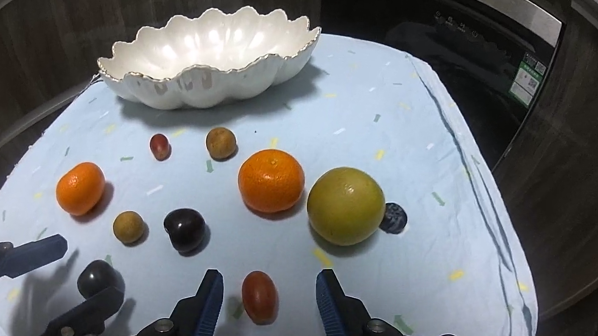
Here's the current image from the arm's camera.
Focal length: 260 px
Can you tell whether the red tomato at (259, 293) is broader than 50 millimeters? Reply YES or NO.

NO.

Compare the white scalloped bowl with the cloth at (365, 105): which one is closer to the camera?

The cloth.

